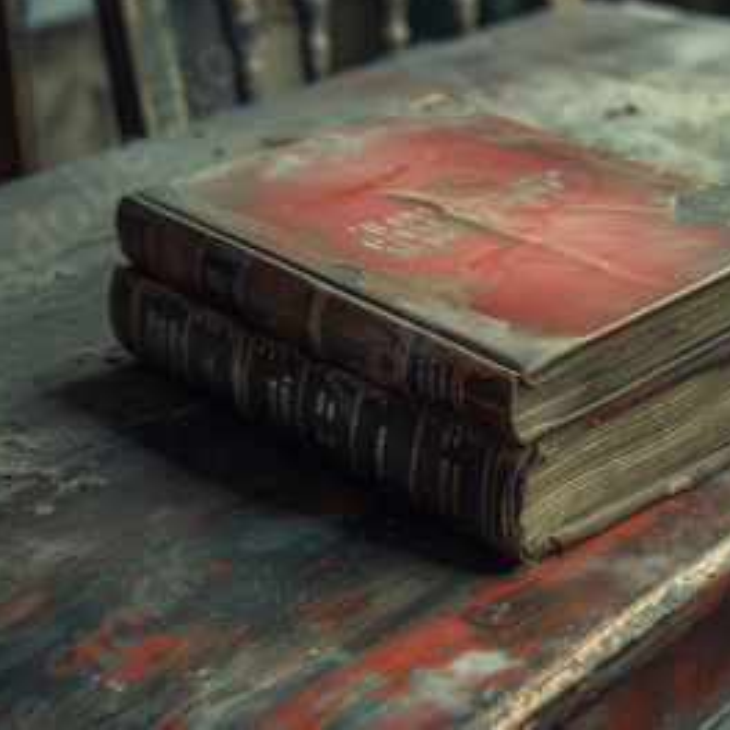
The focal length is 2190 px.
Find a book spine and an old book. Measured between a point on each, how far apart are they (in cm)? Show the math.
Book spine: at (330, 407), depth: about 78.3 cm
Old book: at (482, 463), depth: about 73.8 cm
Difference in the image plane: about 5.8 cm
Depth difference = 78.3 - 73.8 = 4.5 cm
Straight-line distance = sqrt(difference in the image plane^2 + depth difference^2) = sqrt(5.8^2 + 4.5^2) = 7.3 cm
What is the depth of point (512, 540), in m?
0.746
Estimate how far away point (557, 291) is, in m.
0.767
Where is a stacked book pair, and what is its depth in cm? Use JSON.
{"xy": [482, 313], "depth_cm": 75.3}
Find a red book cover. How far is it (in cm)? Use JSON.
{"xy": [463, 241], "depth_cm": 81.1}
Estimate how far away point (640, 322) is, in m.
0.753
